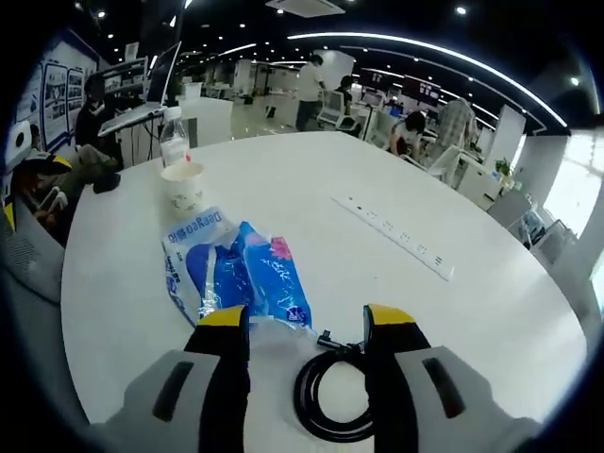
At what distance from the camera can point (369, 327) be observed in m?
0.08

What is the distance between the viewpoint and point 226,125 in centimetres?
179.7

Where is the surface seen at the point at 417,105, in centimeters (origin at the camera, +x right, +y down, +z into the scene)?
(167.7, -176.6, 226.8)

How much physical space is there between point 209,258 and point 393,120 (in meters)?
2.58

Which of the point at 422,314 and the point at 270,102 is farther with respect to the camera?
the point at 270,102

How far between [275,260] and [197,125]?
1987 millimetres

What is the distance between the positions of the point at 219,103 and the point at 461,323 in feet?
7.44

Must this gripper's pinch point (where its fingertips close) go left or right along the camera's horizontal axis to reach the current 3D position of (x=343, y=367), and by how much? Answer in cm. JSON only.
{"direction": "right", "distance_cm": 2.8}

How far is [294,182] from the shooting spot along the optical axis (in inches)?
17.71

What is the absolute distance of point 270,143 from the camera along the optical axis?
647 millimetres

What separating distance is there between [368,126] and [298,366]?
10.755 ft

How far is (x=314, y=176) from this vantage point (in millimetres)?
493

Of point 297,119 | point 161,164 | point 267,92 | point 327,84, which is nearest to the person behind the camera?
point 161,164

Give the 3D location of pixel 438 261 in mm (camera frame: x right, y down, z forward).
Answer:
(252, 74, 314)

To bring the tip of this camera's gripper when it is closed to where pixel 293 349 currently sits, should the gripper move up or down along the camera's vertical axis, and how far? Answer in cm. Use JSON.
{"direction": "down", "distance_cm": 7.6}

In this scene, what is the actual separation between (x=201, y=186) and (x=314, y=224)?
198 mm

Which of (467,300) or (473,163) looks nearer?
(467,300)

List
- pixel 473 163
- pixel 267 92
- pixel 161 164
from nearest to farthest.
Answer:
pixel 161 164, pixel 473 163, pixel 267 92

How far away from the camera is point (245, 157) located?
530 mm

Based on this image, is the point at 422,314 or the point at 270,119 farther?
the point at 270,119

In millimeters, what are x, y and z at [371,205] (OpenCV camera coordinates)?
(146, -39, 426)

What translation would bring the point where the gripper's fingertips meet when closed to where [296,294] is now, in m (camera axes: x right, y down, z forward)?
(-0.020, 0.017, 0.065)

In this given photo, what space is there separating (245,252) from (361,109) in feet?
11.49

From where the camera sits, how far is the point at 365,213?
396 mm

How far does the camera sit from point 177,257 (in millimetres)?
225

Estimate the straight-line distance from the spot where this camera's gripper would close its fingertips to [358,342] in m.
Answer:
0.11

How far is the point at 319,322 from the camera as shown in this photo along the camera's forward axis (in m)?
0.21
